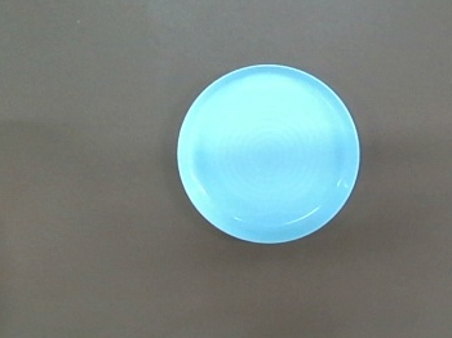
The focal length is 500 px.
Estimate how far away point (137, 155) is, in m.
0.520
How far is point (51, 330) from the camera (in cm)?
57.6
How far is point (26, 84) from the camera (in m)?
0.496
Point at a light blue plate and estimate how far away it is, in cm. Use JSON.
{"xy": [266, 147], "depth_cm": 51.7}
